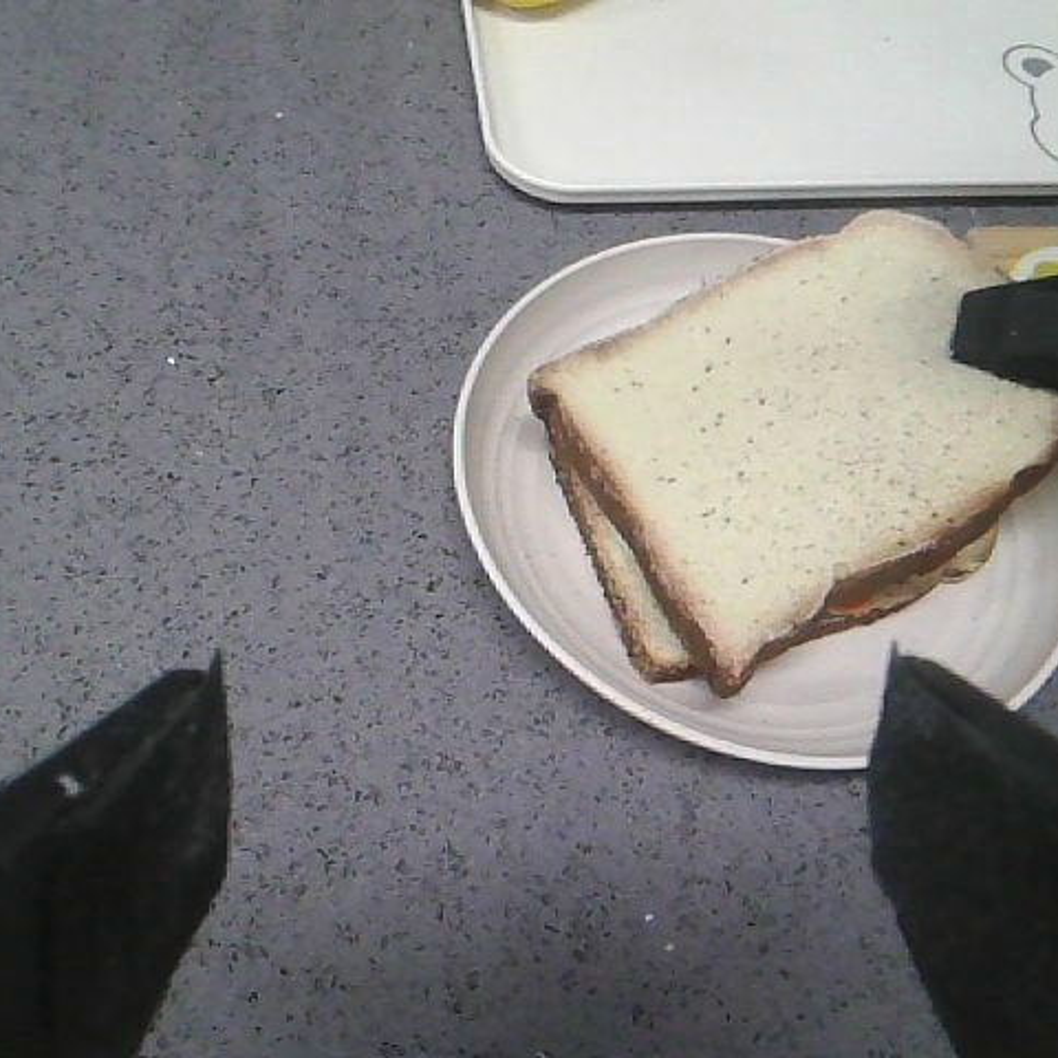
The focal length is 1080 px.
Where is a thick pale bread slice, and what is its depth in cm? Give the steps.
Position in the image: (792, 452)
Endpoints: (624, 538), (948, 341)
Size in pixels = √((948 - 624)² + (538 - 341)²) = 379 px
Real size ≈ 11.5 cm
Depth = focal length · real size / size in pixels = 1080 · 11.5 / 379 = 32.8 cm
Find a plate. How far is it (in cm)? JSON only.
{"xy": [997, 627], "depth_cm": 33.3}
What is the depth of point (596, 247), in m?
0.420
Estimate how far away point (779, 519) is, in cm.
30.4
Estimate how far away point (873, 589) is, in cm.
31.1
